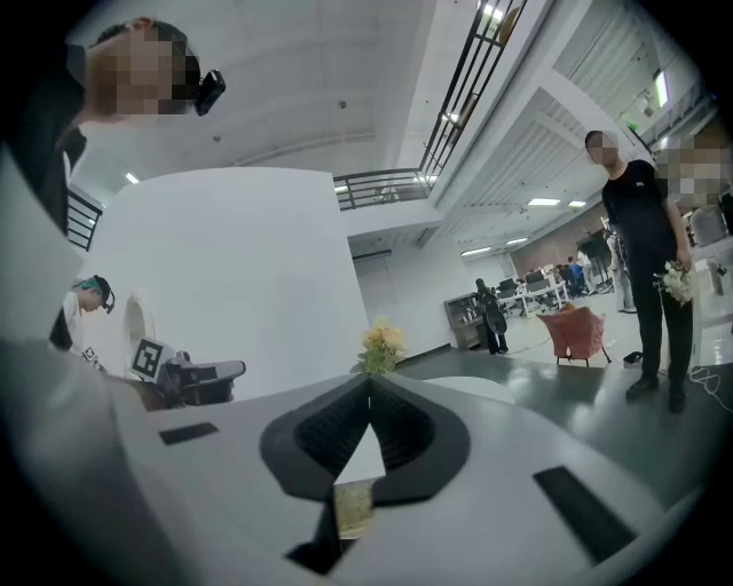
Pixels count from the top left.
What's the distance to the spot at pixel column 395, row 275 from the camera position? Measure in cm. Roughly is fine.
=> That's 386 centimetres.
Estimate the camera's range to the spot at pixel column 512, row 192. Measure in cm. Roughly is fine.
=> Depth: 256 centimetres.
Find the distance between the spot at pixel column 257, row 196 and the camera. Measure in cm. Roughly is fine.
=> 93 centimetres.
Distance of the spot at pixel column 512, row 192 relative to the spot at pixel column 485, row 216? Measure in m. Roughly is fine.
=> Looks like 0.84 metres.
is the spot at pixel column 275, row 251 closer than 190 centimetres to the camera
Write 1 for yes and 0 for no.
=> 1
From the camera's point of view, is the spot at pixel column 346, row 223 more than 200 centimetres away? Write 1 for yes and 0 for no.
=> 1
